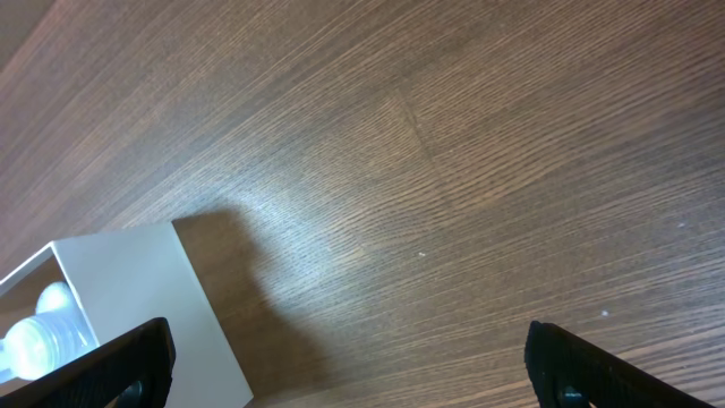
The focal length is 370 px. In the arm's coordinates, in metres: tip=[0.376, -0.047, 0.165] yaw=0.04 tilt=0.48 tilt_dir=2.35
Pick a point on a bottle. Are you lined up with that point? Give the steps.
Bottle: at (40, 330)
Going straight down, the gripper lands at: (442, 233)
Offset right in the picture ~ -0.247 m
Offset up in the picture ~ -0.064 m
Picture right, in the arm's axes = (cos(yaw), sin(yaw)) = (cos(0.04), sin(0.04)) = (0.999, 0.040)
Picture up, in the arm's axes = (-sin(yaw), cos(yaw)) = (-0.040, 0.999)
Move = offset right * picture right + offset up * picture up = -0.247 * (0.999, 0.040) + (-0.064) * (-0.040, 0.999) = (-0.244, -0.074) m
Target = tip + move = (0.376, -0.047) + (-0.244, -0.074) = (0.132, -0.121) m
Length of the move = sqrt((-0.244)**2 + (-0.074)**2) = 0.255 m
Lined up (within 0.02 m)? 0.255 >= 0.02, so no
